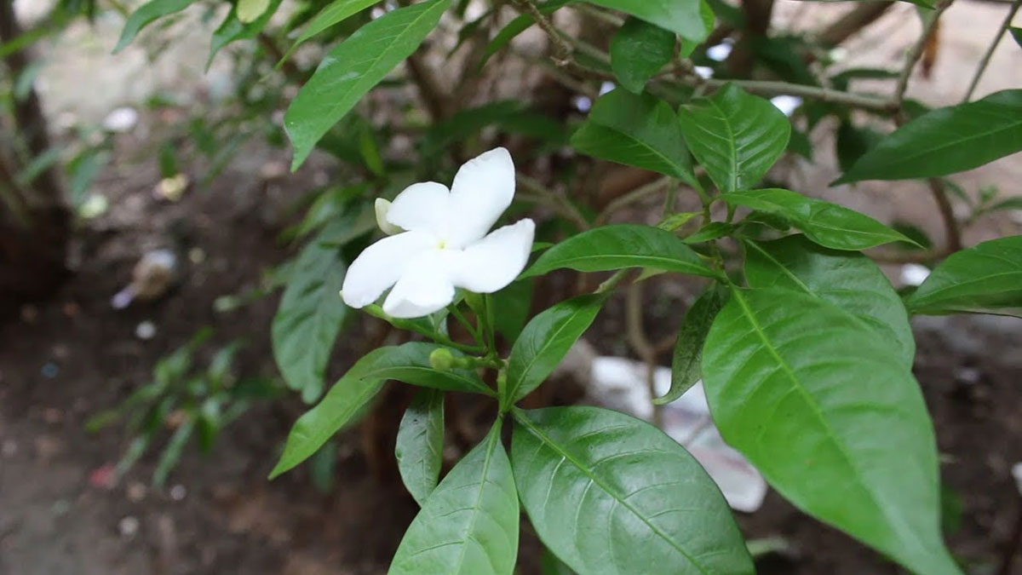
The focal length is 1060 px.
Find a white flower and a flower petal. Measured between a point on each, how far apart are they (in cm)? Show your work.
White flower: at (444, 242), depth ~ 22.5 cm
Flower petal: at (479, 197), depth ~ 22.7 cm
Gap in the image plane ~ 1.2 cm
Depth gap = 22.7 - 22.5 = 0.2 cm
Straight-line distance = sqrt(gap in the image plane**2 + depth gap**2) = sqrt(1.2**2 + 0.2**2) = 1.2 cm
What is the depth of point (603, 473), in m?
0.227
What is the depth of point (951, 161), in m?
0.272
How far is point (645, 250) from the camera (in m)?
0.232
